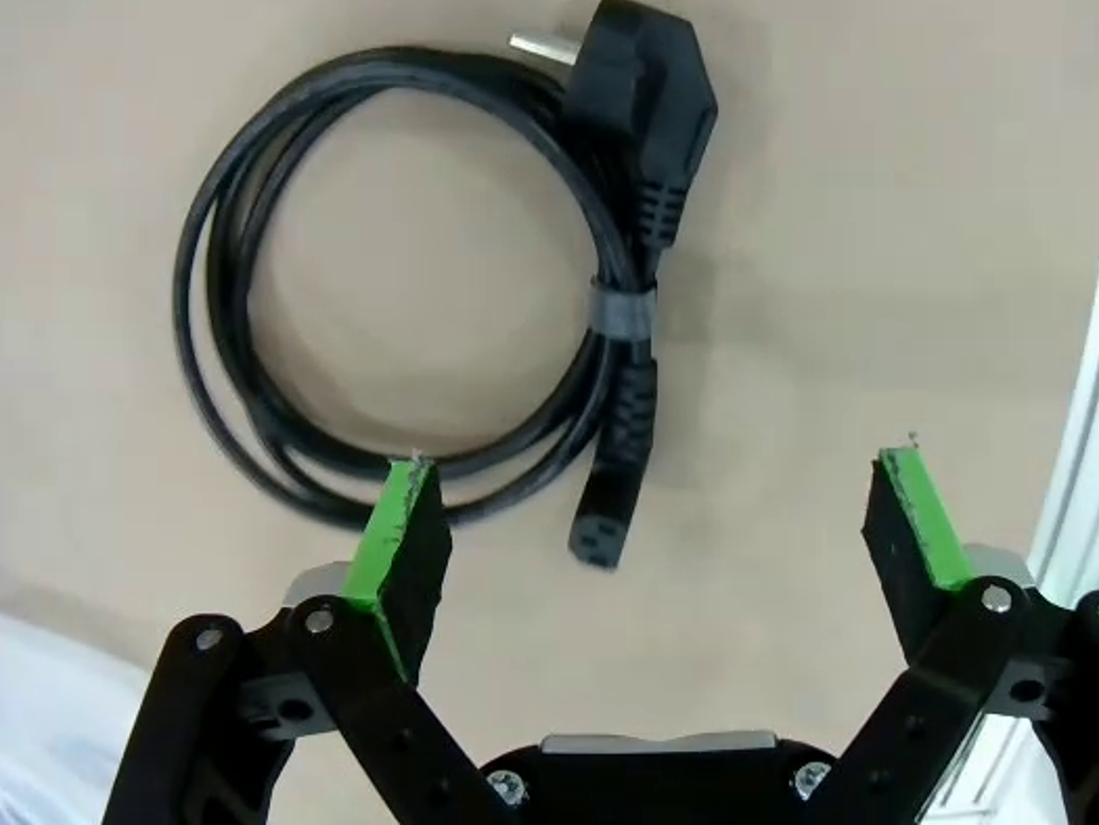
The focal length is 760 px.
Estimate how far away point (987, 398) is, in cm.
23.1
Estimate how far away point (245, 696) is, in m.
0.089
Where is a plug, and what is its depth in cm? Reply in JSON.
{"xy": [639, 86], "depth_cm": 18.1}
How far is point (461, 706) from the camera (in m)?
0.285
